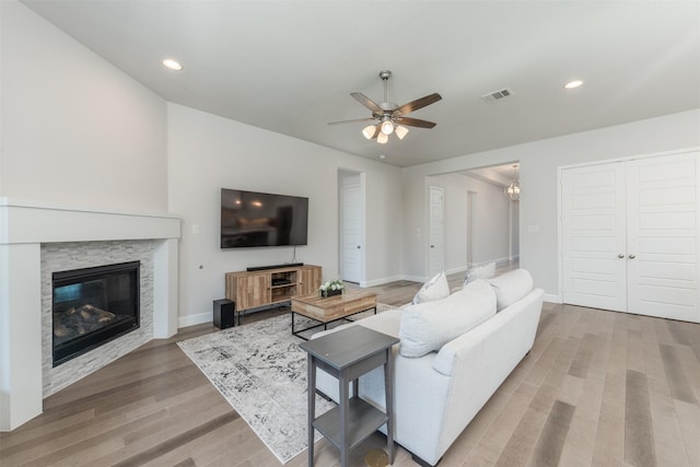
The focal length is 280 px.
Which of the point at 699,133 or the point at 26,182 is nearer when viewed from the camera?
the point at 26,182

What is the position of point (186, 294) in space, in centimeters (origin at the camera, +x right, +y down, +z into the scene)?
(-212, 79, 363)

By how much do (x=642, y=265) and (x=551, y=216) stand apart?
4.30 feet

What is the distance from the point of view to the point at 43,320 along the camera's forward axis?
2.08 metres

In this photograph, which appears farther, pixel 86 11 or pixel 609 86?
pixel 609 86

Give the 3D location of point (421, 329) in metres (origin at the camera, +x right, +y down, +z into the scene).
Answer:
(0.38, 0.51, 1.50)

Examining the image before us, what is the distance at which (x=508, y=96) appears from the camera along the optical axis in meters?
3.28

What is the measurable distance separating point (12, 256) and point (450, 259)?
7.61 meters

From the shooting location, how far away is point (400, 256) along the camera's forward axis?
22.9ft

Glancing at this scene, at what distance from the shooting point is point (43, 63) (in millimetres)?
2141

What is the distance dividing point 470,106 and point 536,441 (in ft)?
11.3

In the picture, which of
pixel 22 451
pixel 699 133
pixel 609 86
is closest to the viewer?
pixel 22 451

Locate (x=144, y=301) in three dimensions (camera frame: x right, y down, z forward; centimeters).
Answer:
(-227, 75, 311)

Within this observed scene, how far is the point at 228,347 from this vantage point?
2.97 metres

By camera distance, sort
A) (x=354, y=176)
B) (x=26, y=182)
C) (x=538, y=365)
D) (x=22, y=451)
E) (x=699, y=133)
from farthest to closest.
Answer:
(x=354, y=176) > (x=699, y=133) > (x=538, y=365) > (x=26, y=182) > (x=22, y=451)

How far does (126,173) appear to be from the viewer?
2.89m

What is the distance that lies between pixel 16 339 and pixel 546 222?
6362 mm

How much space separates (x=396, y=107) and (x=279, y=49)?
1182mm

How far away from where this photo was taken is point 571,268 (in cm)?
462

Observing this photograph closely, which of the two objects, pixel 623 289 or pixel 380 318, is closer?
pixel 380 318

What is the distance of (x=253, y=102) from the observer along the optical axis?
345 cm

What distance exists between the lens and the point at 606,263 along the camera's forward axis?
4328 mm

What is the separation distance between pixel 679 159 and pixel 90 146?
22.7 feet
